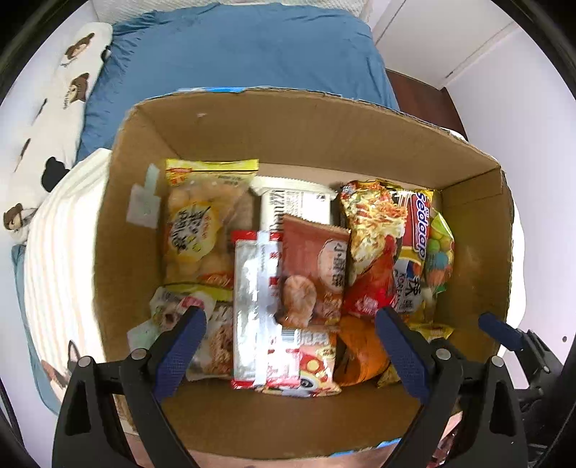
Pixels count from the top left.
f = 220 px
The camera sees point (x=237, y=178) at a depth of 0.179 metres.
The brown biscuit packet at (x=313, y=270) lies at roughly 0.168 metres from the camera.
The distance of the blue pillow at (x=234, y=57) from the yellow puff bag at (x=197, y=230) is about 0.776 metres.
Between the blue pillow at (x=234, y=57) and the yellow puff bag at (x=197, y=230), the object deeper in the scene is the blue pillow.
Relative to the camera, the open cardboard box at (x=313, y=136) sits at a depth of 0.158 metres.
